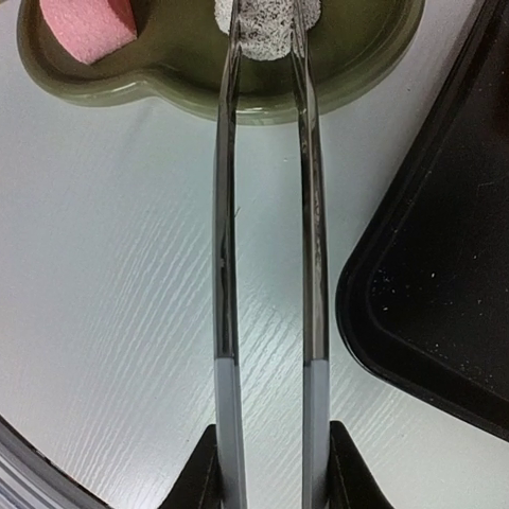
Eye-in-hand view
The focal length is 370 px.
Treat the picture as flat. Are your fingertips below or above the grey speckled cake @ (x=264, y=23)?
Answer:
below
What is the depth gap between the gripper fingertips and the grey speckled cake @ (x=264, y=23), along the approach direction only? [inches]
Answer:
3.9
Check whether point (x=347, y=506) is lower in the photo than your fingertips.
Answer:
yes
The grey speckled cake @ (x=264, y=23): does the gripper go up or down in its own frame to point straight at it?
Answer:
up
